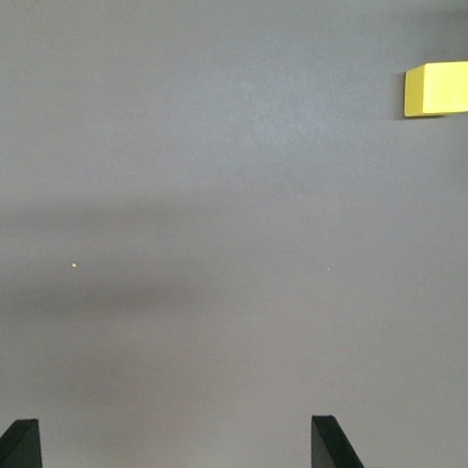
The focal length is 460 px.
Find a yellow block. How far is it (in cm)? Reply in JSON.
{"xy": [437, 88], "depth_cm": 47.3}
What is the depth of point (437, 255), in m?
0.562
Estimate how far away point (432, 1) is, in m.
0.501
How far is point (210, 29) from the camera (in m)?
0.509
